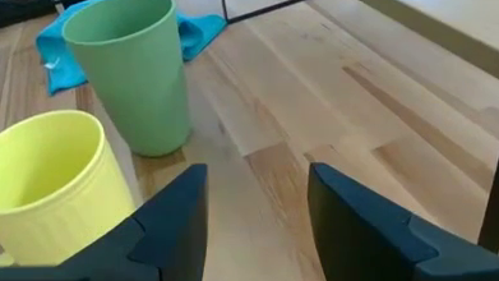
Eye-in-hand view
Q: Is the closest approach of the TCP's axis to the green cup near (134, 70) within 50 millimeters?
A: no
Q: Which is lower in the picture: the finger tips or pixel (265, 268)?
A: pixel (265, 268)
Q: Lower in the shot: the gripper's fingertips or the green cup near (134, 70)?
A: the gripper's fingertips
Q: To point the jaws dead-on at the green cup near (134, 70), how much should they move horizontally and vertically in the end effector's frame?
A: 75 millimeters to the left / 22 millimeters down
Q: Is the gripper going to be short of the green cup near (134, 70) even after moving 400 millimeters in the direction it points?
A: no
